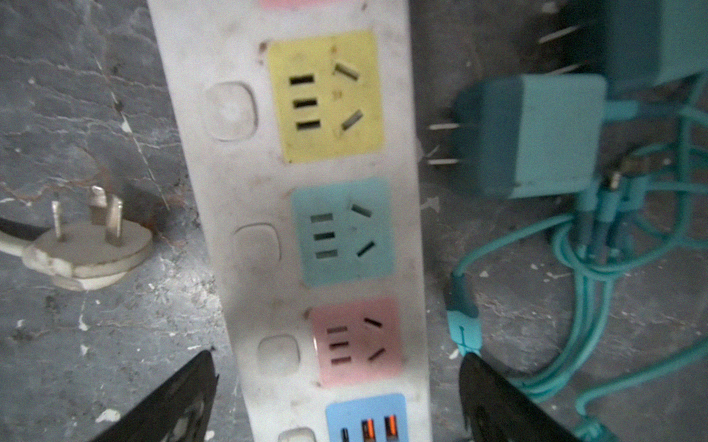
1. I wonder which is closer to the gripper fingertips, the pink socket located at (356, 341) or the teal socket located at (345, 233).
pink socket
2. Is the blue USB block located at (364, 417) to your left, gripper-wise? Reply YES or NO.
NO
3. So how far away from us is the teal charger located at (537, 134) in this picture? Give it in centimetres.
8.9
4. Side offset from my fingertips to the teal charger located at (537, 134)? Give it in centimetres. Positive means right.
7.3
